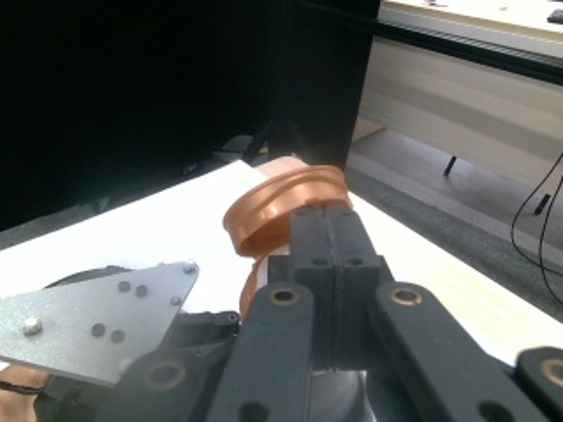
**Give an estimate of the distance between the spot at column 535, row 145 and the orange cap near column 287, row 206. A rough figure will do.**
138 cm

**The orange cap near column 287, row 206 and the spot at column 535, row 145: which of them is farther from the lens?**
the spot at column 535, row 145

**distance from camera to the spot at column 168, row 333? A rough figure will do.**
14 cm

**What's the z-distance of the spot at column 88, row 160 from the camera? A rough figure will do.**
94 cm

